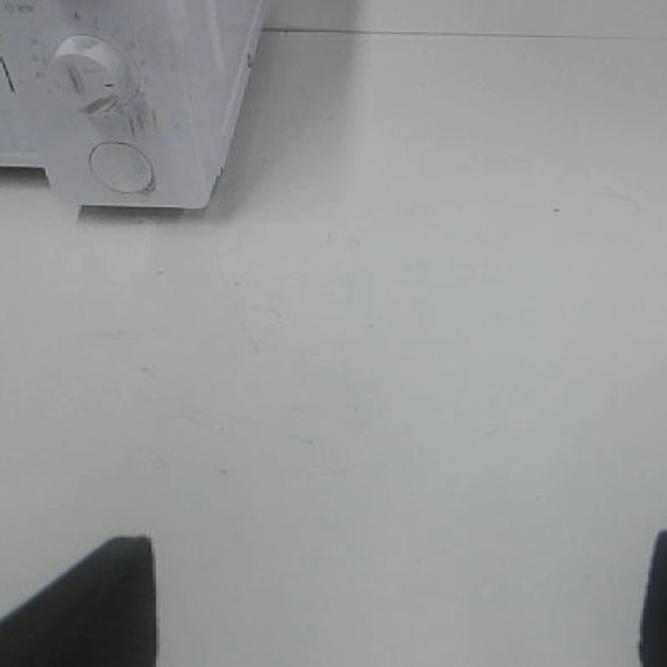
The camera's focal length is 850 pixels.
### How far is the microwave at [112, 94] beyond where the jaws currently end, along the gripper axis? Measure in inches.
about 14.5 inches

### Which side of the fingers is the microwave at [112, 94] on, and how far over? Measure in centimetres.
14.2 centimetres to the left

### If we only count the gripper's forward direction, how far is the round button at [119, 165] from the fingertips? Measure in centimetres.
about 41.0 centimetres

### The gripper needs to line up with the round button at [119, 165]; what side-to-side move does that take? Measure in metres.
0.155 metres to the left

